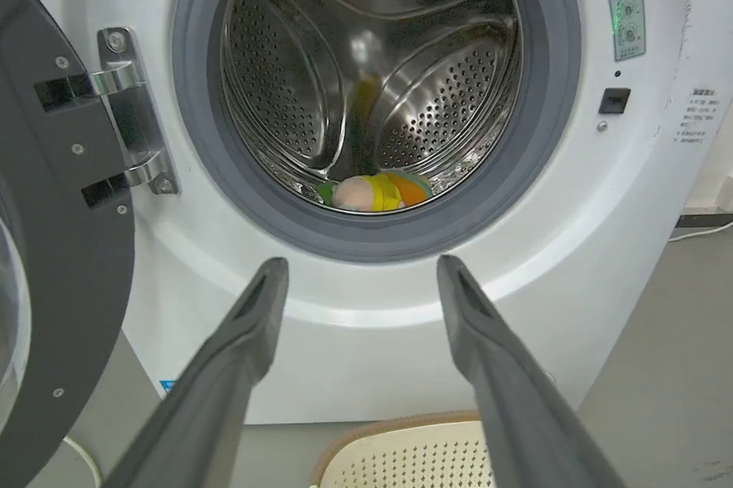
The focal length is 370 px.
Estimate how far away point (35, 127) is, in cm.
24.0
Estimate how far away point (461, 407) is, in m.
0.545
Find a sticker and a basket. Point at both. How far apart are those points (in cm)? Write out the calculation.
Sticker: at (695, 130), depth: about 31.8 cm
Basket: at (403, 476), depth: about 47.4 cm
Gap in the image plane: about 46.8 cm
Depth gap = 47.4 - 31.8 = 15.6 cm
Straight-line distance = sqrt(gap in the image plane^2 + depth gap^2) = sqrt(46.8^2 + 15.6^2) = 49.3 cm
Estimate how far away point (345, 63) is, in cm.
65.3
